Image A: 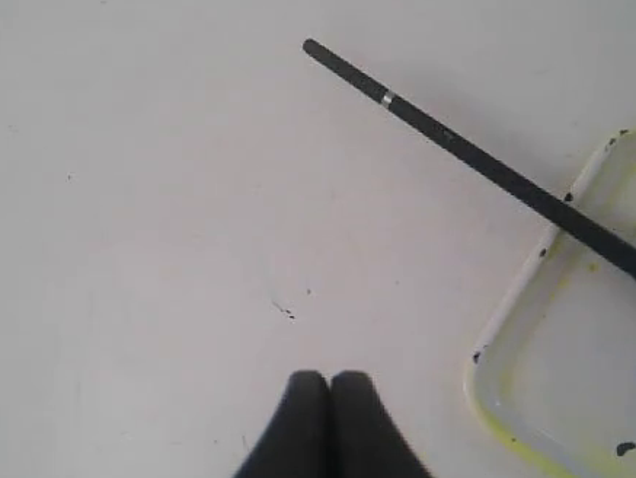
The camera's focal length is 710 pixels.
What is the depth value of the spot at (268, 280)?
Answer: 38.7 cm.
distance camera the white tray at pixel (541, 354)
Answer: 36.9 cm.
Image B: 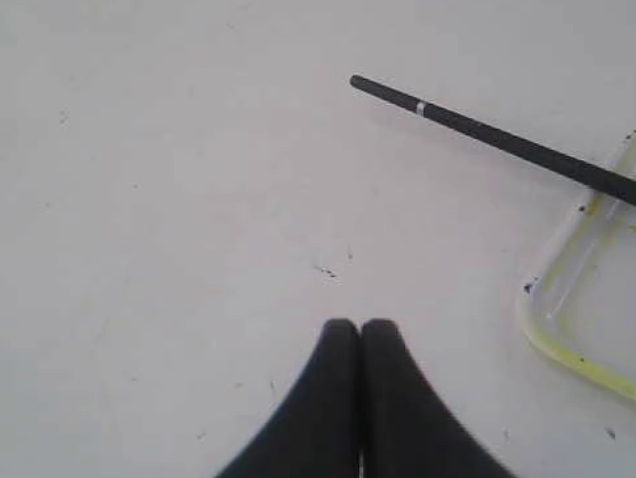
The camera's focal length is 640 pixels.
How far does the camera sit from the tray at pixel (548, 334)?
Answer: 28.5 cm.
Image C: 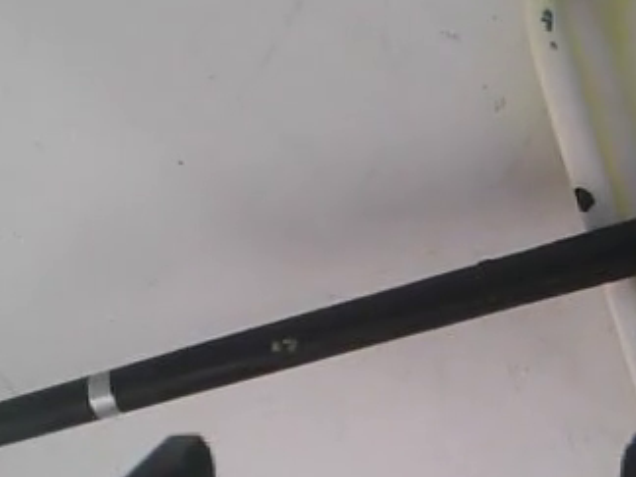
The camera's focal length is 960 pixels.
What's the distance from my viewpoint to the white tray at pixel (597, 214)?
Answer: 20.8 cm.
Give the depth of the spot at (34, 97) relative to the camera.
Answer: 23.7 cm.
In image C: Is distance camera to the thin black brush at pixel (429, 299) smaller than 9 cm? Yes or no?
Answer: No.
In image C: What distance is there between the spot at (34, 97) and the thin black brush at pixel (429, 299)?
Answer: 10.8 cm.
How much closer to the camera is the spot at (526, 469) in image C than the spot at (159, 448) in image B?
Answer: 5.1 cm.
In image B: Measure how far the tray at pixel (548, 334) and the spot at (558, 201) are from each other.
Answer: 9.4 cm.
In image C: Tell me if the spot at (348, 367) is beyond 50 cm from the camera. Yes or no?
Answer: No.
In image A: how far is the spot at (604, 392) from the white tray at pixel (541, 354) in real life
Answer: 3.4 cm.
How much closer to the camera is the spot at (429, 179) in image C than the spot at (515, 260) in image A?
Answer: 16.0 cm.
